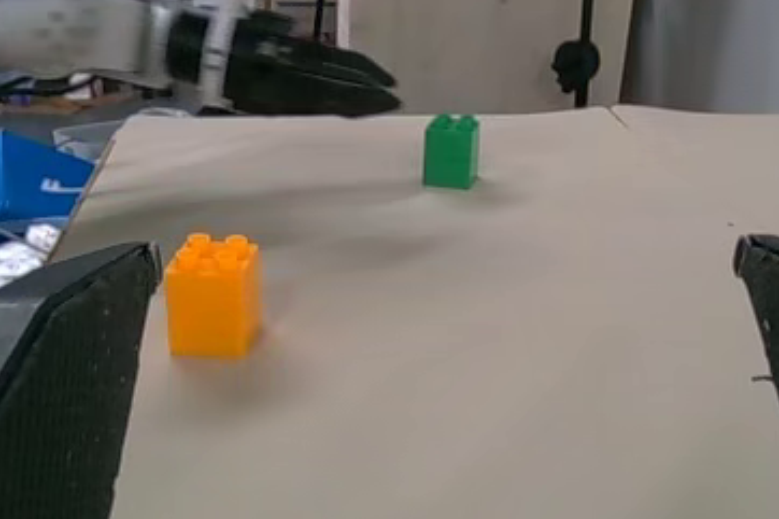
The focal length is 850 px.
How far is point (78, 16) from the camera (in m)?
0.45
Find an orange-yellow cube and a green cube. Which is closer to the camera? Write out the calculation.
Orange-yellow cube: at (214, 285), depth ≈ 33.2 cm
Green cube: at (452, 136), depth ≈ 53.7 cm
Comparison: 33.2 < 53.7
Answer: orange-yellow cube
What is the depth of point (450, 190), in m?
0.53
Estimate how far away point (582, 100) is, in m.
1.21
